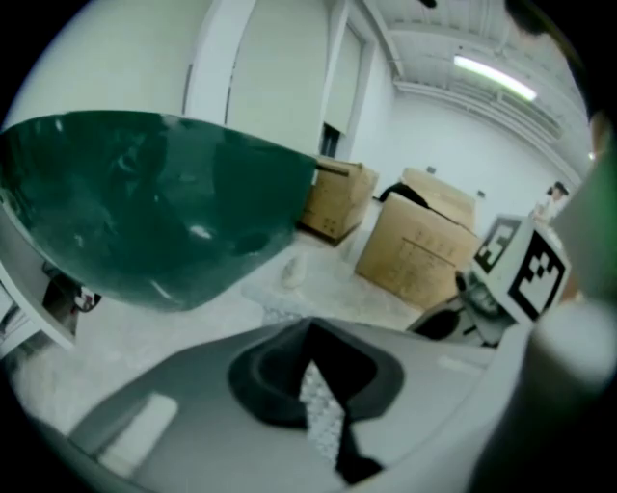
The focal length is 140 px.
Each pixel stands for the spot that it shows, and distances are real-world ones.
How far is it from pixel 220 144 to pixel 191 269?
323 millimetres

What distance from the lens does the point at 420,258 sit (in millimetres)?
544

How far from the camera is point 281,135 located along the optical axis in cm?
105.2

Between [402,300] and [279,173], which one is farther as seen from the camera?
[402,300]

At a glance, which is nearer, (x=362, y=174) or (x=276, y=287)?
(x=276, y=287)

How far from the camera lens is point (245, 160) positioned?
0.31m

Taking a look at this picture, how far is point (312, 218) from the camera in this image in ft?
3.15

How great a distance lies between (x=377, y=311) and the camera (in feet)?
1.94

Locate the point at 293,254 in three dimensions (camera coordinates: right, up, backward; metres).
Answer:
(-0.089, -0.042, -0.816)

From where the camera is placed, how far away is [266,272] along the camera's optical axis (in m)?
0.67

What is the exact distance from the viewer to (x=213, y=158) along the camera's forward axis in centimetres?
23.7

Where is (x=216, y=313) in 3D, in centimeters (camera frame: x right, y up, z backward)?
(-33.5, -24.0, -44.6)

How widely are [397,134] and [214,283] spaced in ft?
11.70

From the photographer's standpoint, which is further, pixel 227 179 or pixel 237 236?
pixel 237 236

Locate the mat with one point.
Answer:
(322, 424)

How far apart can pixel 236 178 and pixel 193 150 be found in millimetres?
128

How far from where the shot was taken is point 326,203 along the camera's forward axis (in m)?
0.86

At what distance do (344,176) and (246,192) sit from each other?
55.5 cm
